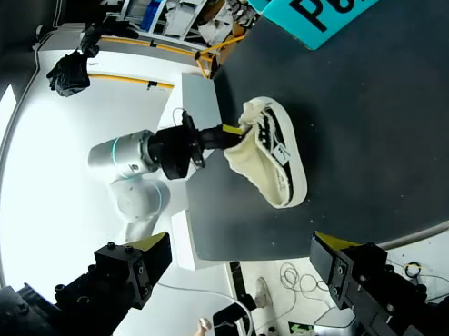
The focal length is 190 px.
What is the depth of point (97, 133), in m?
1.452
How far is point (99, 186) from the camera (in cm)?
133.6
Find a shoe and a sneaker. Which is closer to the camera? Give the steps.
Shoe: at (262, 299), depth ≈ 141.9 cm
Sneaker: at (272, 142), depth ≈ 35.2 cm
Compare the depths: 35.2 < 141.9
Answer: sneaker
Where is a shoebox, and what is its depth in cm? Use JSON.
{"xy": [320, 13], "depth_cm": 24.2}
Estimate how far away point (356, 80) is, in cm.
26.7
